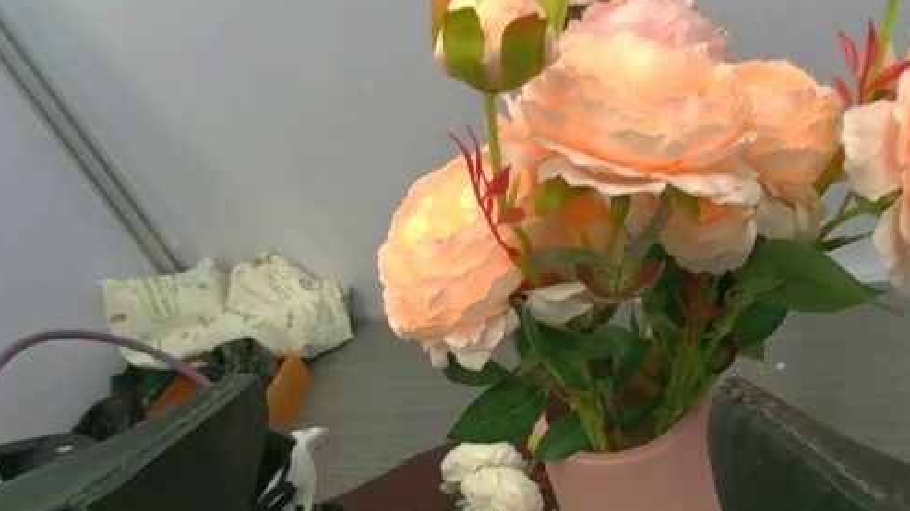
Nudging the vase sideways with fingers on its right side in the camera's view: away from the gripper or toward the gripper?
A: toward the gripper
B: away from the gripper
A
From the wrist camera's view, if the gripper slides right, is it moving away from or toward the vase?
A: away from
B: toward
B
